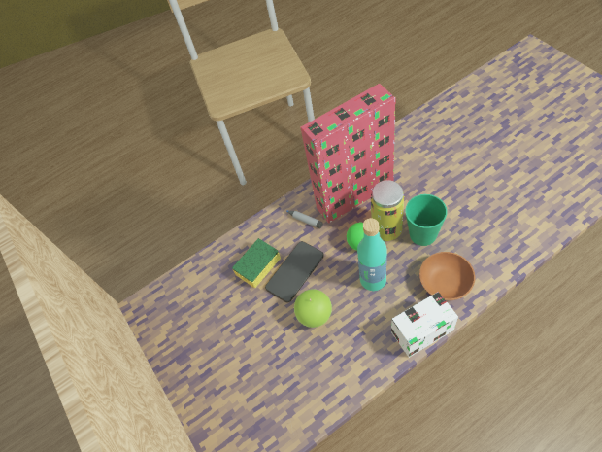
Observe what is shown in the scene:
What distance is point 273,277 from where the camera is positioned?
118.5 centimetres

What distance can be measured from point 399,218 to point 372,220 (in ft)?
0.604

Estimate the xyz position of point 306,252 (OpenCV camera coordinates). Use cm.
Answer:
(1.3, 6.2, 120.9)

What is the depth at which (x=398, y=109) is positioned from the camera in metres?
2.534

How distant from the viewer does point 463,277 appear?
111.9cm

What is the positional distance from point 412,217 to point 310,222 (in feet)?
0.802

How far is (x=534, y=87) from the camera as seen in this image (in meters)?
1.395

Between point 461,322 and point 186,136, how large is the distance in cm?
193.6

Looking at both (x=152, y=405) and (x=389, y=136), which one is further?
(x=389, y=136)

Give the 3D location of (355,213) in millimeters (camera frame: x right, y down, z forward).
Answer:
(136, -31, 1258)

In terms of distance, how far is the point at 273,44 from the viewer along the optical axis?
2218mm

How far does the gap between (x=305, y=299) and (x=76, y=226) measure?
1.736 metres

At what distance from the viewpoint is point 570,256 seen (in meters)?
1.998

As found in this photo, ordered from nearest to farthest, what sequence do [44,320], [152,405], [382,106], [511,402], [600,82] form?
1. [44,320]
2. [152,405]
3. [382,106]
4. [600,82]
5. [511,402]

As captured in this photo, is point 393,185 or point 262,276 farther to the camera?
point 262,276

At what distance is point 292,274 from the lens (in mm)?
1182

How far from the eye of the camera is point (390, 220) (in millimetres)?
1122

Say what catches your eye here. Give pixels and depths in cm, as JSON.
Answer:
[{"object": "sponge", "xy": [256, 262], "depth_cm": 118.0}, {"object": "bowl", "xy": [448, 275], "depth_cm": 113.2}, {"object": "box", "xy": [351, 151], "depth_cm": 108.8}, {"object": "jar", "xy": [387, 209], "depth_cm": 109.1}]
